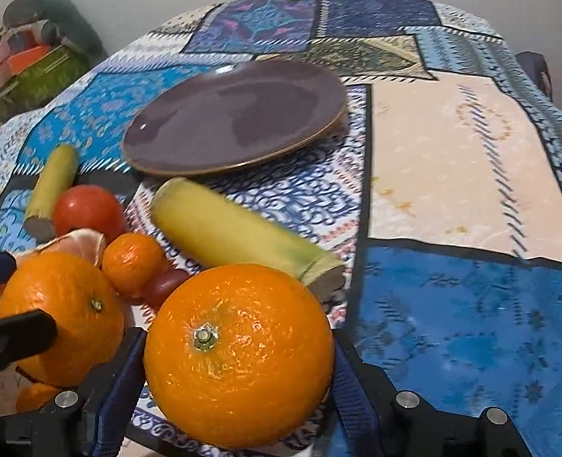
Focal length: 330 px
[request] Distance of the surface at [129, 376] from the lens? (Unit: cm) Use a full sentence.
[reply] The range from the camera to the surface at [129, 376] is 8.2 cm.
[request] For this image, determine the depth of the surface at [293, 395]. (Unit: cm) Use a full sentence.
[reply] The picture puts the surface at [293, 395] at a depth of 8.1 cm.
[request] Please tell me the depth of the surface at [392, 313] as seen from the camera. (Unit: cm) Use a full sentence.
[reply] Relative to the camera, the surface at [392, 313] sits at a depth of 15.1 cm.
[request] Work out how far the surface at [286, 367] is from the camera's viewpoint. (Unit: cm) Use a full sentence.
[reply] From the viewpoint of this photo, the surface at [286, 367] is 8.2 cm away.
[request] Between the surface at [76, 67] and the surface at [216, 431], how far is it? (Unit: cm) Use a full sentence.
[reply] The Euclidean distance from the surface at [216, 431] to the surface at [76, 67] measures 178.8 cm.
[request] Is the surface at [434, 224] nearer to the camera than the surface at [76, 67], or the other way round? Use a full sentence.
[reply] The surface at [76, 67] and the surface at [434, 224] differ in depth, and the closer of them is the surface at [434, 224].
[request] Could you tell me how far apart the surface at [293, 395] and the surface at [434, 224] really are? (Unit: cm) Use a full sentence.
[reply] A string stretched from the surface at [293, 395] to the surface at [434, 224] would measure 14.3 cm.
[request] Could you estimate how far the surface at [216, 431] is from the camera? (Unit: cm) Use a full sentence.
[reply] The distance from the camera to the surface at [216, 431] is 7.7 cm.
